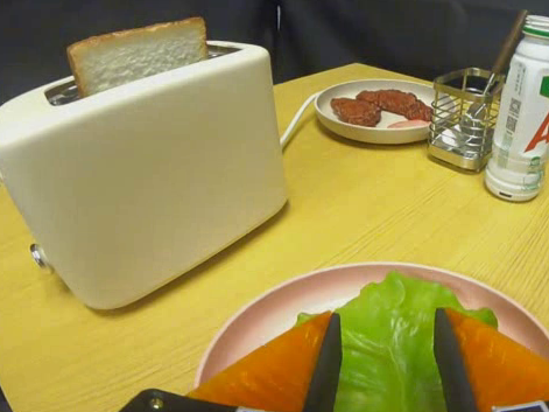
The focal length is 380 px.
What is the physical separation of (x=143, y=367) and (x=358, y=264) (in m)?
0.185

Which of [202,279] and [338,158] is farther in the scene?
[338,158]

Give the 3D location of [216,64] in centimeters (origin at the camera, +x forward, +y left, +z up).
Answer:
(25.2, 4.6, 11.0)

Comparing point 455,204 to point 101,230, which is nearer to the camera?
point 101,230

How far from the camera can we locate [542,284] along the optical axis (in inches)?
9.54

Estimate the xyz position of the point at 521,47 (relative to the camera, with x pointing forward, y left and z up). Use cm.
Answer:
(25.4, -20.8, 15.9)

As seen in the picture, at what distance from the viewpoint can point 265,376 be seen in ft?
0.354

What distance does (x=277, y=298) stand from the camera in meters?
0.245

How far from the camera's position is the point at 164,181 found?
0.268 meters

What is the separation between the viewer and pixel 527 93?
0.865ft

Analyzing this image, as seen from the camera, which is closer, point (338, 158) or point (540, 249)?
point (540, 249)

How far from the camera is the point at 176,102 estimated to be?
244 mm

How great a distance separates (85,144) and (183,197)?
3.64 inches

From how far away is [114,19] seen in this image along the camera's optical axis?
0.802 metres

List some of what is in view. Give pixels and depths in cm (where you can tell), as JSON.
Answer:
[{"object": "white toaster", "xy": [143, 179], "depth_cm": 25.6}, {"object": "leafy greens", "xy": [388, 383]}, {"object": "wooden table", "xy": [388, 214], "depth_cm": 36.0}, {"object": "white bottle", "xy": [526, 109], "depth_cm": 27.3}, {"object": "wire holder", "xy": [464, 120]}, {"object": "pink plate", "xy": [266, 319], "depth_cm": 24.2}]

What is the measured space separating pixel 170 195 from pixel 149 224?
0.030 meters

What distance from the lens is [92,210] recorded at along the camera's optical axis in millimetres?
241

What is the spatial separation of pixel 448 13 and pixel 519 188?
545mm
